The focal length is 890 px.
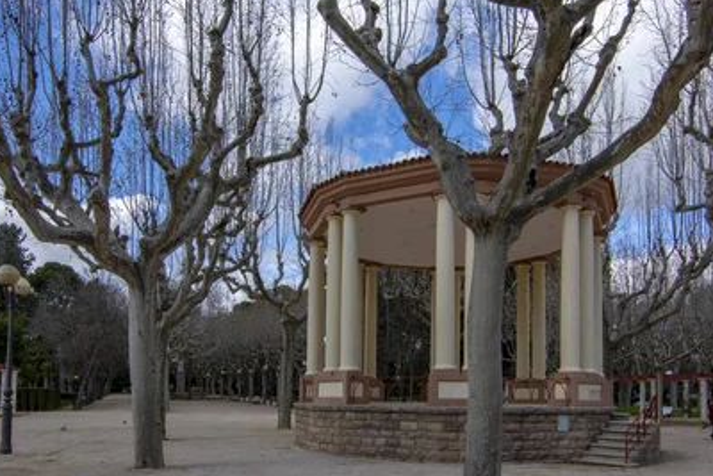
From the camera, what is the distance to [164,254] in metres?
13.0

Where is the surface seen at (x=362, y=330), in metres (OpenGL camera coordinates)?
(0.15, -2.28, -22.06)

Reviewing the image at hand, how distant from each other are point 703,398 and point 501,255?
30.5 m

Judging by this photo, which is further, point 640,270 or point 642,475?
point 640,270

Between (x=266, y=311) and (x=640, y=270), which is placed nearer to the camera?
(x=640, y=270)

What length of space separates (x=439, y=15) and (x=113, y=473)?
25.3 feet

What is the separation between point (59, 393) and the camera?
4796 centimetres

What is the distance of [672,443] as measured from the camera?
21.3 m

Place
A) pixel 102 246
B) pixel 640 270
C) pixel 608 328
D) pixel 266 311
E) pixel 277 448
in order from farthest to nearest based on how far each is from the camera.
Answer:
pixel 266 311
pixel 640 270
pixel 608 328
pixel 277 448
pixel 102 246

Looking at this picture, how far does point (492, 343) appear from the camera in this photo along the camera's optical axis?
30.9 feet

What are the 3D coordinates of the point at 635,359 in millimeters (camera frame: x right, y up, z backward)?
(13745, -5953, -44401)

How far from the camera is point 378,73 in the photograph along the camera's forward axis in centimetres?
986

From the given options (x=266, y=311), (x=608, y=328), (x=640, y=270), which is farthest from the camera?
(x=266, y=311)

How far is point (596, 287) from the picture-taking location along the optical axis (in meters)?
17.3

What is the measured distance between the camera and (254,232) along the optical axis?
24.1 m

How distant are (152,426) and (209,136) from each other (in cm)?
424

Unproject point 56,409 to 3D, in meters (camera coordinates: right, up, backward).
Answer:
(-14.91, -8.48, -44.23)

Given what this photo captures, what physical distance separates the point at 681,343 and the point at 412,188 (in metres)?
29.8

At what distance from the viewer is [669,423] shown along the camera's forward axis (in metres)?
35.6

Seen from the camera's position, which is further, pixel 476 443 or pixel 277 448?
pixel 277 448

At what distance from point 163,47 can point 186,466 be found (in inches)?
271

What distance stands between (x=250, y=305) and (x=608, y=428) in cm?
4764

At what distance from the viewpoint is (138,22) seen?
12454mm
